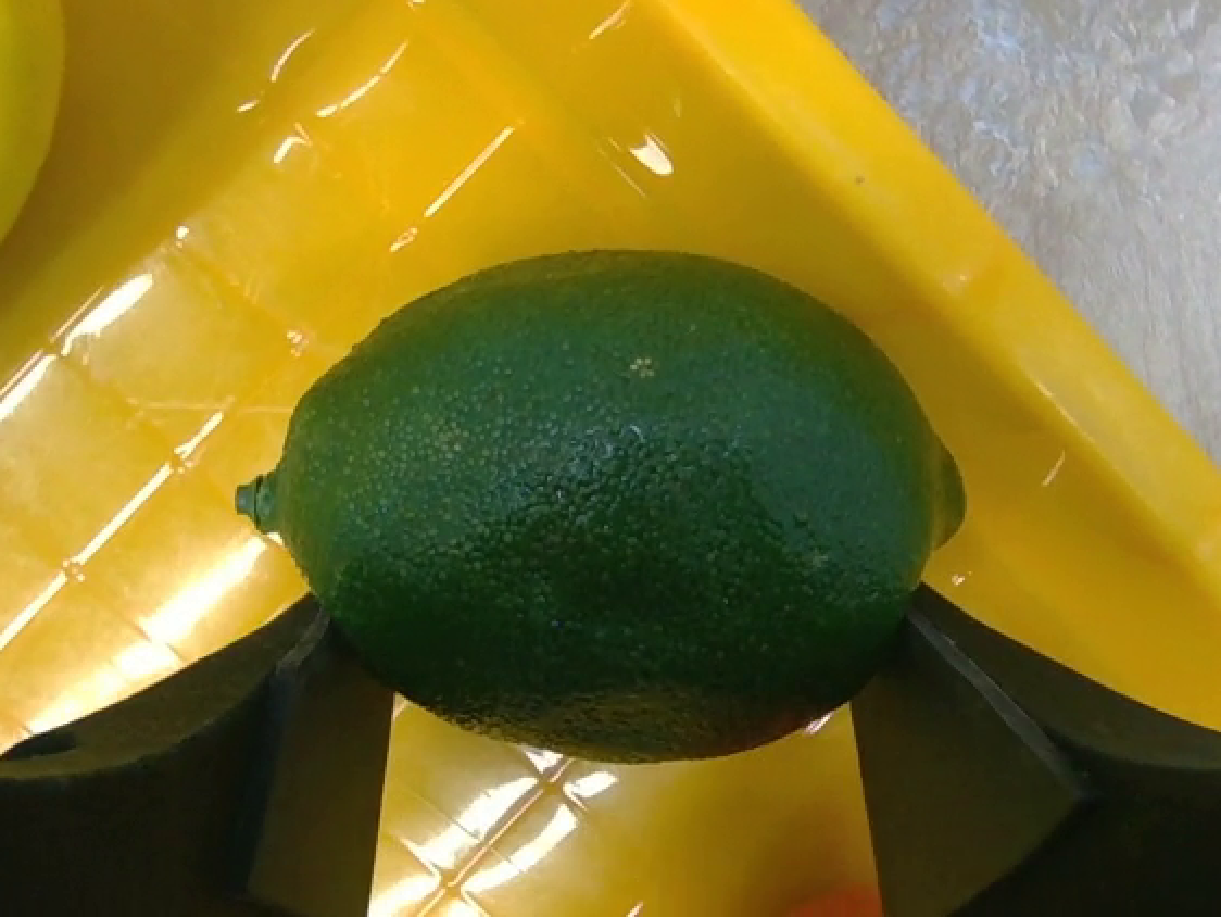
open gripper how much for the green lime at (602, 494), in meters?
0.071
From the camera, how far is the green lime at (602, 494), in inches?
3.8
